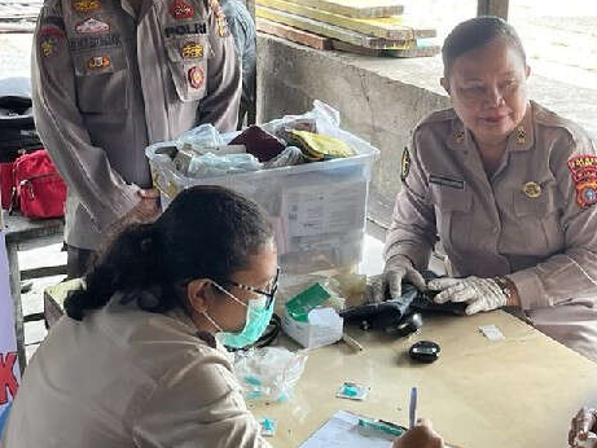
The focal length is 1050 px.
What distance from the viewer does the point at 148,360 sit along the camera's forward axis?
5.13 feet

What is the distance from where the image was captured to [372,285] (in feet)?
8.64

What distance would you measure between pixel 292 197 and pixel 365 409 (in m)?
0.68

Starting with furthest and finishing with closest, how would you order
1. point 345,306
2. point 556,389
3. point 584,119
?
point 584,119
point 345,306
point 556,389

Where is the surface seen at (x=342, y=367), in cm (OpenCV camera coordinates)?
(9, 31, 228)

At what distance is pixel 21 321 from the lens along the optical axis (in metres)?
3.58

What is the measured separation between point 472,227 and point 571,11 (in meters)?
7.23

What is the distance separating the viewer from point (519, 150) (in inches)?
111

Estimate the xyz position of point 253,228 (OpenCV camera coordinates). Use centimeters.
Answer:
(-7, 1, 166)

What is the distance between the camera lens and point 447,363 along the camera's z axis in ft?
7.50

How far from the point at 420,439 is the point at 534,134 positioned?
1297 mm

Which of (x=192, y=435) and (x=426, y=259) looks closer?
(x=192, y=435)

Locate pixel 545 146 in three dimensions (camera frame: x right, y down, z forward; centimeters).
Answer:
(64, -20, 282)

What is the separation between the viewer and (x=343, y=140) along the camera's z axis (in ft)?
8.90

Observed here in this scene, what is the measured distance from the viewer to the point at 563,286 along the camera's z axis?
2755mm

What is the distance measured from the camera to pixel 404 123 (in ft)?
16.5

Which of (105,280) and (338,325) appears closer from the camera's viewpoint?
(105,280)

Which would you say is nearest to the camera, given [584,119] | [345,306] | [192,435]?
[192,435]

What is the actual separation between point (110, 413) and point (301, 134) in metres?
1.20

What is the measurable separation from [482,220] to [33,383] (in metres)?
1.53

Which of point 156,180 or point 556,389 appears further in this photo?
point 156,180

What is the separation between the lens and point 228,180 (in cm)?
246

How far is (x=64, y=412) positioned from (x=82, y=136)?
186 centimetres
